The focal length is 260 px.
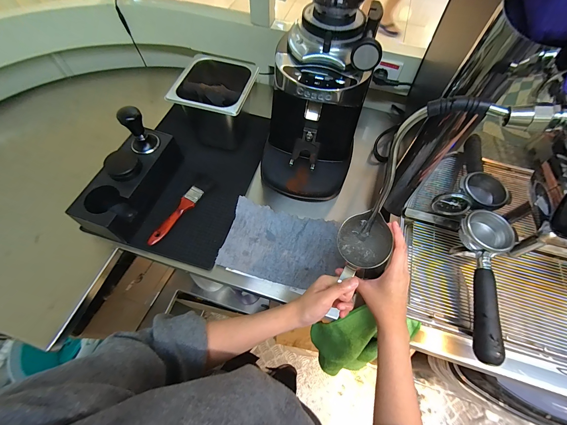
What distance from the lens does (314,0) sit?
1.351 feet

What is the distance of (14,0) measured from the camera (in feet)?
2.614

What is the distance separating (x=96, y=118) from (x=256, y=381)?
1008 millimetres

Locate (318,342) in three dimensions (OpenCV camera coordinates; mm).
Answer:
(87, 319, 642)

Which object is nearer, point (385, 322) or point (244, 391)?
point (244, 391)

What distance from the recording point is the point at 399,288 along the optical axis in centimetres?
35.7

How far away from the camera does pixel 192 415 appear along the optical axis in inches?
7.39

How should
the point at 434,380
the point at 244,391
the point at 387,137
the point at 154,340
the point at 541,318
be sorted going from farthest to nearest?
the point at 434,380 > the point at 387,137 > the point at 541,318 > the point at 154,340 > the point at 244,391

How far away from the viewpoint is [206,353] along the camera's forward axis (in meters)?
0.317

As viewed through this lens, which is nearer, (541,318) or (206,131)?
(541,318)

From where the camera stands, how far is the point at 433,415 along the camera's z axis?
43.40 inches

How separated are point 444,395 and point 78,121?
1776 millimetres

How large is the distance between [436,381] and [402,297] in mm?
1143

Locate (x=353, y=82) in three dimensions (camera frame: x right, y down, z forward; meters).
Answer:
(0.114, -0.211, 0.425)

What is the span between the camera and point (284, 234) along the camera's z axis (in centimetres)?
55.7

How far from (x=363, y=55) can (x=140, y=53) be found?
2.343ft

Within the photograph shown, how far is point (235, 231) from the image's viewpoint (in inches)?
21.97

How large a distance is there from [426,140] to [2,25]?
981mm

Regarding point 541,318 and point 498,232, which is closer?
point 498,232

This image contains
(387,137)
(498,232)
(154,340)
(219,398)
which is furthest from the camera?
(387,137)

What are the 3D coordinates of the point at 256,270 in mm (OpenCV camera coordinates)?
(-52, 114, 514)

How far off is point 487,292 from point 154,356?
438 millimetres

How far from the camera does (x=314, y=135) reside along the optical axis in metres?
0.551
